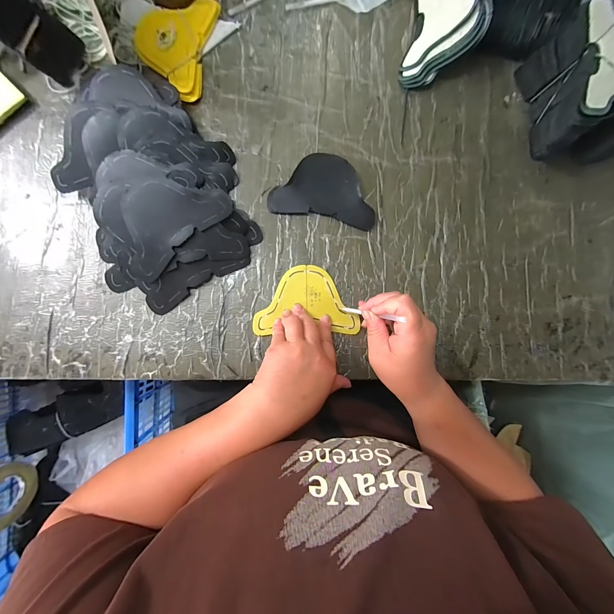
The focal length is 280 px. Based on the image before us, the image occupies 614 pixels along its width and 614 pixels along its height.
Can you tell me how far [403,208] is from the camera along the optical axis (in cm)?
37.8

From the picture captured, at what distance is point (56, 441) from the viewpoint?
25.28 inches

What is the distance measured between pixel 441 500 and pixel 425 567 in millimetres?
52

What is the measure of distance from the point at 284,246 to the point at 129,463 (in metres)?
0.292

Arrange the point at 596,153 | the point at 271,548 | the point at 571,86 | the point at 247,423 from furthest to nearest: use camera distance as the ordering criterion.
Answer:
the point at 596,153 > the point at 571,86 > the point at 247,423 > the point at 271,548

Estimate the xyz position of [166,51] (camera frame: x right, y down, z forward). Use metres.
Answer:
(-0.183, -0.332, 0.357)

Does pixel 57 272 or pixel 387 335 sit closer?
pixel 387 335

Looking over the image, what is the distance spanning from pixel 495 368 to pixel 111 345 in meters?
0.496

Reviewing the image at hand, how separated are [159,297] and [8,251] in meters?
0.196

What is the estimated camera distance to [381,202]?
37.6cm

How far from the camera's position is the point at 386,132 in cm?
38.2

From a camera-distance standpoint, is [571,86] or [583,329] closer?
[571,86]

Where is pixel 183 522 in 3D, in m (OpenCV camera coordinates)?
(-0.091, 0.158, 0.201)

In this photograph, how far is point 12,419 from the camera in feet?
2.020

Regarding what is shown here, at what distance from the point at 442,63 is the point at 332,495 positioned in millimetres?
523

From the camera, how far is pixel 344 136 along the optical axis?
38.0 centimetres

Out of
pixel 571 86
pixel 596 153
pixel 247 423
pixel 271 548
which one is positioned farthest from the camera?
pixel 596 153

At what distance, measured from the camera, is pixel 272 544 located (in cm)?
19.1

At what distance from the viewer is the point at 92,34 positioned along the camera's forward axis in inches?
14.17

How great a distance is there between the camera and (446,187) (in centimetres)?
38.2

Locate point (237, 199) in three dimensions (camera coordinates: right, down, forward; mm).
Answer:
(-92, -143, 366)

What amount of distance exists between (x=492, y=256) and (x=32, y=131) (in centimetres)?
62.7

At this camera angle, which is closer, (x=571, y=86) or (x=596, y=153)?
(x=571, y=86)
